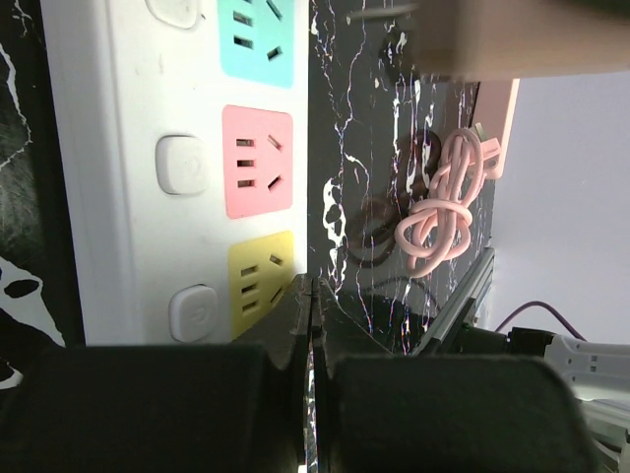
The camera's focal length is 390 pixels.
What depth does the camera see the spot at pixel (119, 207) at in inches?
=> 4
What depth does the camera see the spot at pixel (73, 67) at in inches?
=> 3
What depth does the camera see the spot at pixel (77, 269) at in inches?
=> 4
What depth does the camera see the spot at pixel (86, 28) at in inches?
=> 3
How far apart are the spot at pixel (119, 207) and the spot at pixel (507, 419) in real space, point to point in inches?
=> 3
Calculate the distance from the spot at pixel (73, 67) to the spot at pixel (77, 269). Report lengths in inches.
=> 2
